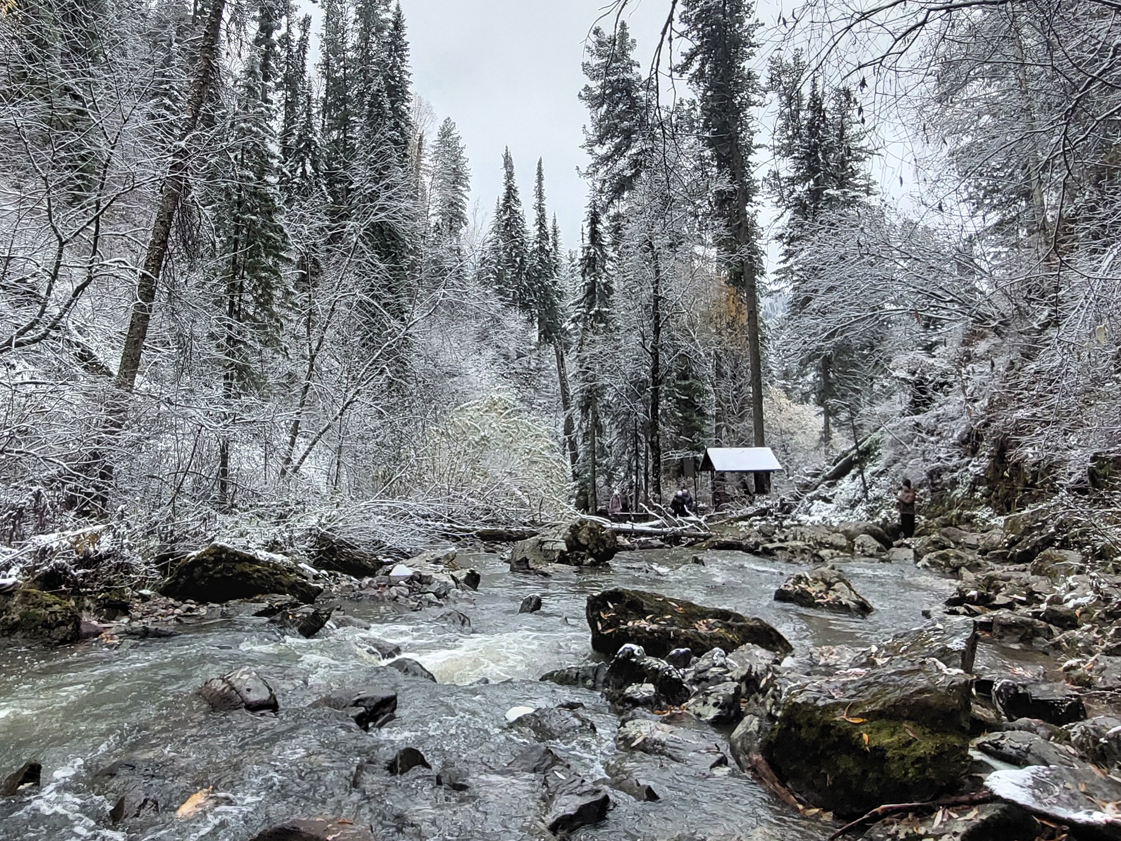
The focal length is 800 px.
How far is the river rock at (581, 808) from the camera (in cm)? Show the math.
Edge pixels: (544, 821), (610, 796)
True span ≈ 35.8 cm
Span in pixels = √((610 − 544)² + (821 − 796)²) = 71 px
Distance = focal length × true span / span in pixels = 800 × 35.8 / 71 = 403.4 cm
